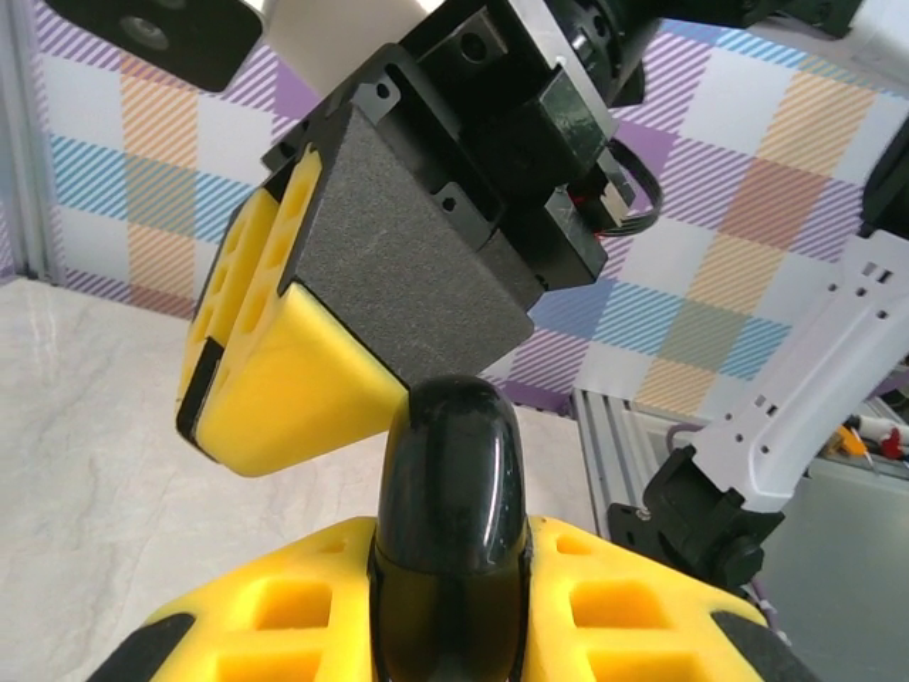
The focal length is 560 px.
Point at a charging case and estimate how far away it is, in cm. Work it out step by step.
Location: (448, 455)
Edges: (375, 528), (529, 528)
Apparent size = 529 − 375 = 154 px
Real size ≈ 2.0 cm
Distance from the camera = focal length × real size / apparent size = 560 × 2.0 / 154 = 7.3 cm
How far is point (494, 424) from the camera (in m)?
0.074
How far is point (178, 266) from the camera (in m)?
0.732
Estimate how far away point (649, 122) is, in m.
0.599
